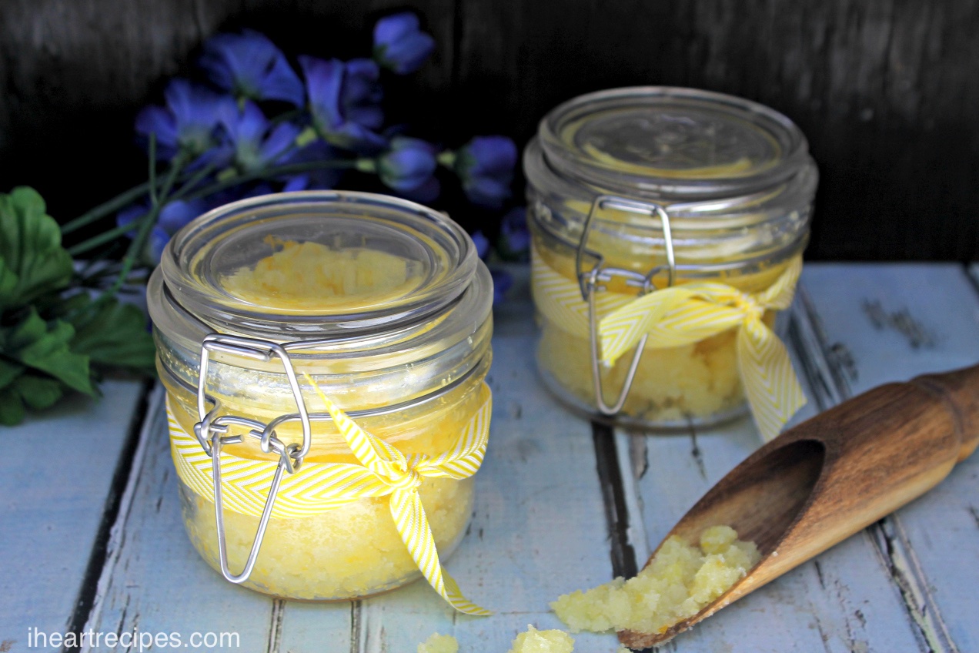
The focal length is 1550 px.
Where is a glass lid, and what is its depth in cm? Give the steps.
Position in the image: (316, 264)
Endpoints: (161, 267), (475, 256)
Span in pixels = √((475 - 161)² + (267 - 256)²) = 314 px
Real span ≈ 8.7 cm
Distance = focal length · real span / span in pixels = 1550 · 8.7 / 314 = 42.9 cm
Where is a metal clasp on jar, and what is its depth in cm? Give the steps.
Position in the image: (256, 430)
Endpoints: (247, 338), (247, 579)
Span in pixels = 579 - 338 = 241 px
Real span ≈ 6.1 cm
Distance = focal length · real span / span in pixels = 1550 · 6.1 / 241 = 39.2 cm
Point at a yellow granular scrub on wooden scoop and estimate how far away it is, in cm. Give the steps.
Position in the image: (663, 587)
Endpoints: (567, 624), (756, 547)
Span in pixels = √((756 - 567)² + (624 - 547)²) = 204 px
Real span ≈ 5.7 cm
Distance = focal length · real span / span in pixels = 1550 · 5.7 / 204 = 43.3 cm
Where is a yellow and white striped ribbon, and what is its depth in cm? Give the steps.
Position in the image: (346, 483)
Endpoints: (173, 459), (476, 471)
Span in pixels = √((476 - 173)² + (471 - 459)²) = 303 px
Real span ≈ 7.9 cm
Distance = focal length · real span / span in pixels = 1550 · 7.9 / 303 = 40.4 cm
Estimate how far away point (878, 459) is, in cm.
44.7
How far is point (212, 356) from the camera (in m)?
0.40
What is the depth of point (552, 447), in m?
0.50
